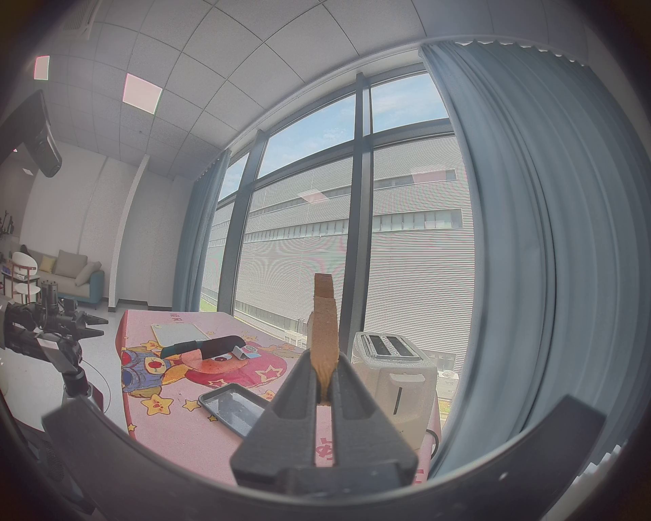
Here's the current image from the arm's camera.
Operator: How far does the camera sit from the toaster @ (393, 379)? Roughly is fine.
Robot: 0.2 m.
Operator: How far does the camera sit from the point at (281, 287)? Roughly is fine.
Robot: 1.3 m.
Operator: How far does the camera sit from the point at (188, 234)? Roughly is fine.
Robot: 2.4 m.
